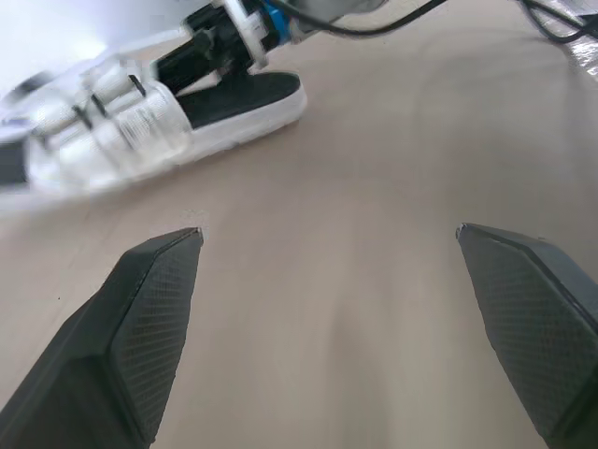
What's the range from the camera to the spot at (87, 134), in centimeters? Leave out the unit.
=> 20.5
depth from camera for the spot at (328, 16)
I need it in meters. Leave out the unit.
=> 0.245
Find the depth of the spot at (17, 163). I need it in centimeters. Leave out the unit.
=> 20.3
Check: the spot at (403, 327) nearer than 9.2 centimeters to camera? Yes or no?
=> No.
